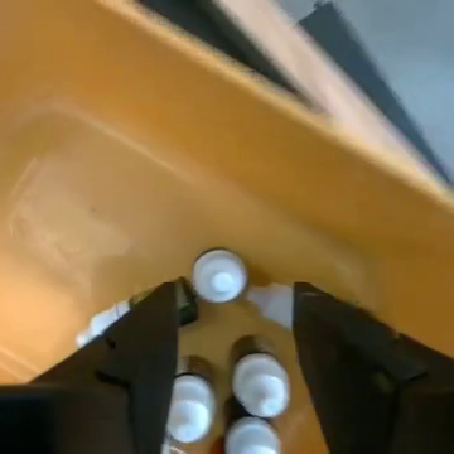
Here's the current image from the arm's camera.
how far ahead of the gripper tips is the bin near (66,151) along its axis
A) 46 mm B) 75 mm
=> B
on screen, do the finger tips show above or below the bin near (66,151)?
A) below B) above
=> A
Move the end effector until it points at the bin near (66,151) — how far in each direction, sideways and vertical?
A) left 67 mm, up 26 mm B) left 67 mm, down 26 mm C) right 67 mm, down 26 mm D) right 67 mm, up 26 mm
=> A
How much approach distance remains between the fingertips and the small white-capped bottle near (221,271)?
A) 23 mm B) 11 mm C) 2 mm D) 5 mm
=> A
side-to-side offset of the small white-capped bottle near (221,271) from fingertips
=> left 4 mm
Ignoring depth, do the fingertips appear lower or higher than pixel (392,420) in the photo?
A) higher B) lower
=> A
